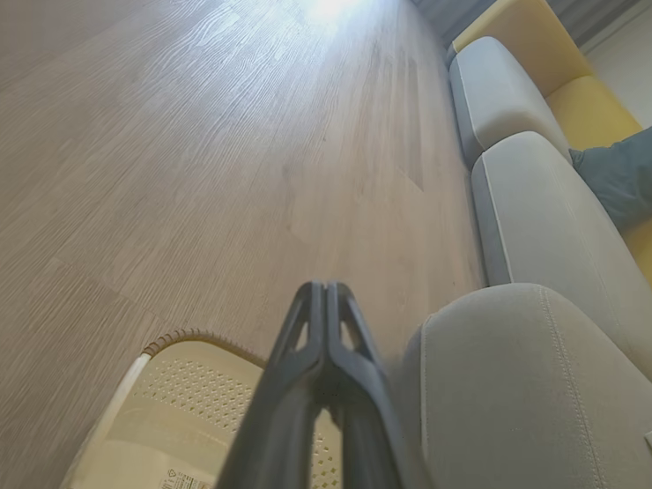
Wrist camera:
Prompt: Is pixel (498, 463) less than 90 cm out from the lens? Return JSON.
Response: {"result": true}

Prompt: I need to know if pixel (339, 62) is closer than 300 cm to the camera. Return JSON.
Response: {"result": true}

Prompt: Looking at this photo, is pixel (235, 193) farther from the camera than pixel (146, 293)? Return JSON.
Response: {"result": true}

Prompt: Depth reading at pixel (494, 211) in cm? Return JSON.
Response: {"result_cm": 150.6}

Prompt: Guess how far pixel (493, 60) is from the lens. (in cm) Return JSON.
Response: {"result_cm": 221.2}

Prompt: I want to know how far pixel (649, 391) is from the camera. (in cm) Return JSON.
Response: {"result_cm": 67.9}

Prompt: What distance separates pixel (498, 463) from pixel (649, 391) in cm? Return JSON.
Response: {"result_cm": 35.0}

Prompt: What's the length of the vector from pixel (494, 211) to pixel (146, 293) in cm? Return JSON.
Response: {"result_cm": 125.7}

